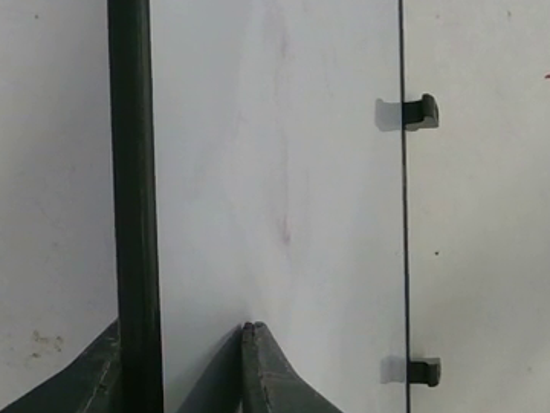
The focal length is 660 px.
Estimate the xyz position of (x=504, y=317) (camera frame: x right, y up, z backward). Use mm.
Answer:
(153, -75, -453)

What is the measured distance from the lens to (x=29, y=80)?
0.302 metres

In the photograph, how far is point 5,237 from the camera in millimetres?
291

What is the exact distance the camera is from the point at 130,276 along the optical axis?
0.356ft

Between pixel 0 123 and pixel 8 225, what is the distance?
0.047 metres

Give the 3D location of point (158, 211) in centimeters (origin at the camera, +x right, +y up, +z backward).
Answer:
(-2.0, -0.1, -11.2)

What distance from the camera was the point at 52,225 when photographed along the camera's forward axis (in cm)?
30.3

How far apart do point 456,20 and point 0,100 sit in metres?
0.289

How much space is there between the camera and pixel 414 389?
411 mm

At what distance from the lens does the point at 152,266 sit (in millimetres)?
110

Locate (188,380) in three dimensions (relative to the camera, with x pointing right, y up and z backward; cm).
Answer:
(-1.6, -3.3, -12.2)

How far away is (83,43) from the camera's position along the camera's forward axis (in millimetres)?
315

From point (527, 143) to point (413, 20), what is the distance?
12.2cm

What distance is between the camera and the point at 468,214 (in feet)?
1.444

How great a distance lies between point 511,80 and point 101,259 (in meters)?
0.304

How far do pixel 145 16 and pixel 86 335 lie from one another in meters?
0.227

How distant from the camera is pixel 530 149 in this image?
47.2cm

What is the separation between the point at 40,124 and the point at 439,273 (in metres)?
0.257
